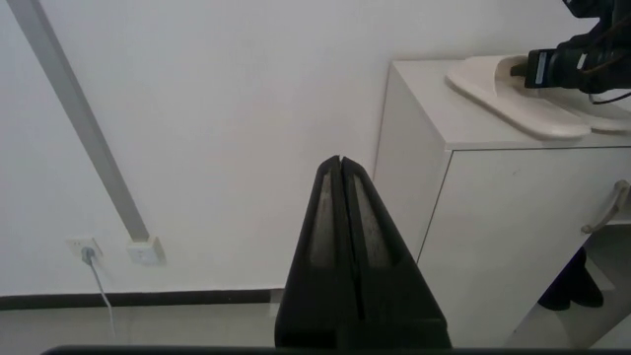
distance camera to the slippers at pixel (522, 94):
360 millimeters
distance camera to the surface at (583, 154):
330 millimeters
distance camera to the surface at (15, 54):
471 millimeters
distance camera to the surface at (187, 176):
616 millimeters
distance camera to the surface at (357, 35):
492 millimeters
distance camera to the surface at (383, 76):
528 millimeters
